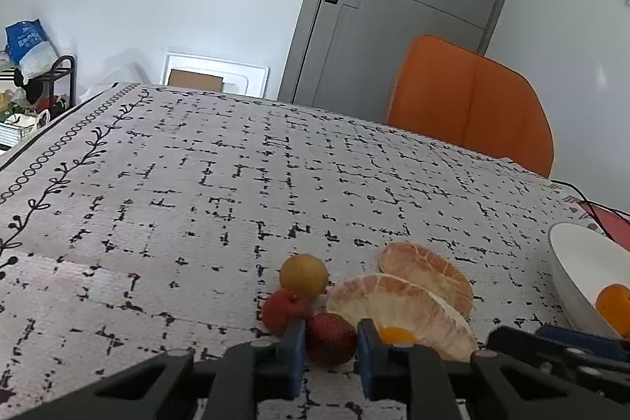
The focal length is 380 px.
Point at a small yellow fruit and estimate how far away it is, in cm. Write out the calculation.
Position in the image: (304, 273)
Opposite edges: (282, 267), (327, 282)
Size in pixels = √((327 − 282)² + (282 − 267)²) = 47 px
Physical size ≈ 2.5 cm
Depth = focal length × physical size / size in pixels = 380 × 2.5 / 47 = 20.2 cm
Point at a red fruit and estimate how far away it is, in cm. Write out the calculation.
Position in the image: (284, 306)
Opposite edges: (263, 323), (303, 297)
Size in pixels = √((303 − 263)² + (323 − 297)²) = 48 px
Physical size ≈ 2.3 cm
Depth = focal length × physical size / size in pixels = 380 × 2.3 / 48 = 18.2 cm
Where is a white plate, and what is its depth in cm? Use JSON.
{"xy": [586, 261], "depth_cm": 31.9}
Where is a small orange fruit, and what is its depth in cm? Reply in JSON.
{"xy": [617, 303], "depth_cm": 23.6}
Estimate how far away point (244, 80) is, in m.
1.544
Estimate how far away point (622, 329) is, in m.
0.233
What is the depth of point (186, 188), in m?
0.252
